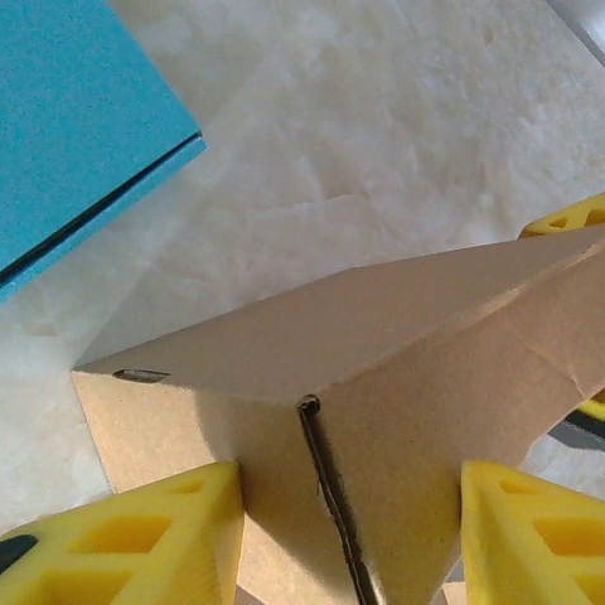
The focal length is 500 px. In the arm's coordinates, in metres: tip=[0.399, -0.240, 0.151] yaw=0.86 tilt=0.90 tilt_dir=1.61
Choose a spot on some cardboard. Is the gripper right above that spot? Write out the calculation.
Cardboard: at (352, 387)
Spot straight below the gripper: (350, 487)
Gap right in the image ~ -0.012 m
Gap up in the image ~ 0.020 m
Image right, in the arm's axes = (cos(yaw), sin(yaw)) = (cos(0.86), sin(0.86)) = (0.652, 0.758)
Image up, in the arm's axes = (-sin(yaw), cos(yaw)) = (-0.758, 0.652)
Move = gap right * image right + gap up * image up = -0.012 * (0.652, 0.758) + 0.020 * (-0.758, 0.652) = (-0.023, 0.004) m
New position = tip + move = (0.399, -0.240) + (-0.023, 0.004) = (0.376, -0.236) m
Length of the move = sqrt((-0.023)**2 + 0.004**2) = 0.023 m
Lined up (within 0.02 m)? 0.023 >= 0.02, so no
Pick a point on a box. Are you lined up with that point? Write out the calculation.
Box: at (69, 125)
Spot straight below the gripper: (350, 487)
Gap right in the image ~ -0.029 m
Gap up in the image ~ 0.101 m
Image right, in the arm's axes = (cos(yaw), sin(yaw)) = (cos(0.86), sin(0.86)) = (0.652, 0.758)
Image up, in the arm's axes = (-sin(yaw), cos(yaw)) = (-0.758, 0.652)
Move = gap right * image right + gap up * image up = -0.029 * (0.652, 0.758) + 0.101 * (-0.758, 0.652) = (-0.095, 0.044) m
New position = tip + move = (0.399, -0.240) + (-0.095, 0.044) = (0.304, -0.196) m
Length of the move = sqrt((-0.095)**2 + 0.044**2) = 0.105 m
Lined up (within 0.02 m)? 0.105 >= 0.02, so no
